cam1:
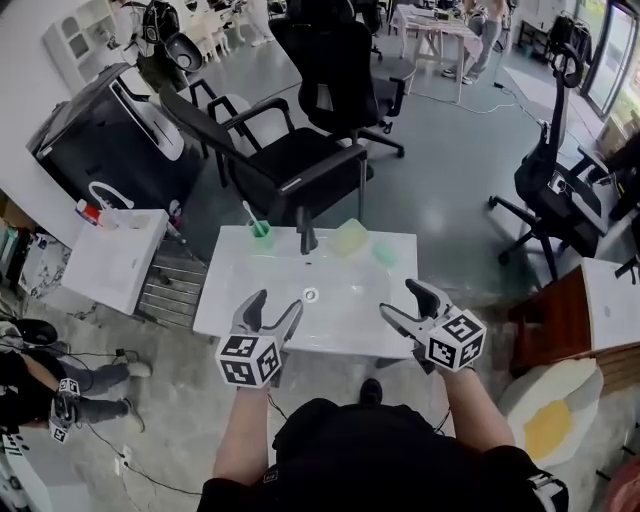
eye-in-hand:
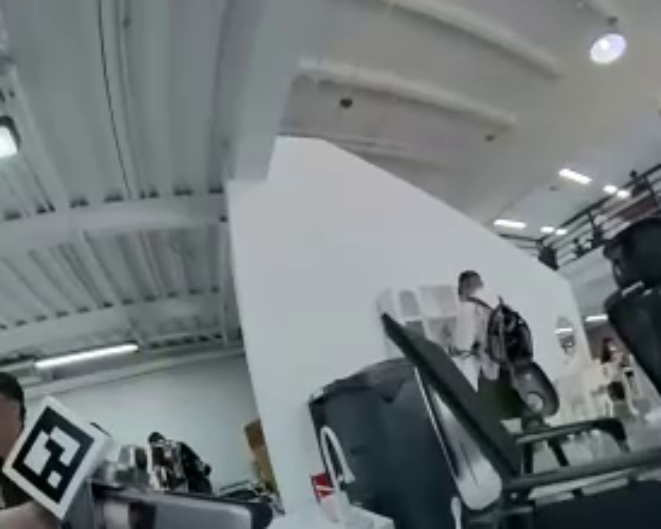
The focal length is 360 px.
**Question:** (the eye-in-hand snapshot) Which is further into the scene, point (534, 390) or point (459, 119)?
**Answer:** point (459, 119)

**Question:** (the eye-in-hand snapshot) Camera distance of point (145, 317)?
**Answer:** 404 centimeters

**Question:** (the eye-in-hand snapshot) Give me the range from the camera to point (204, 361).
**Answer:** 468 centimeters

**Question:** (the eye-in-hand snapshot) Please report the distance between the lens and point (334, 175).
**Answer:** 362 centimeters

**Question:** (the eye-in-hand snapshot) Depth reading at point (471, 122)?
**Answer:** 679 centimeters

